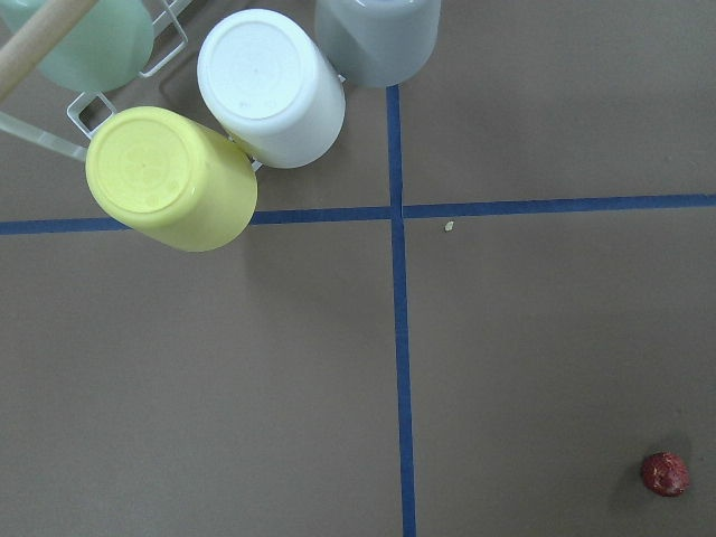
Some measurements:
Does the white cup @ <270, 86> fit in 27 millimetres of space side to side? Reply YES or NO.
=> NO
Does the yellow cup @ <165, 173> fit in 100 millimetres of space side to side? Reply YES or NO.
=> YES
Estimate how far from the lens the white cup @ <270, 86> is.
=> 24.3 centimetres
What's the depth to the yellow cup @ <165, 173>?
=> 24.1 centimetres
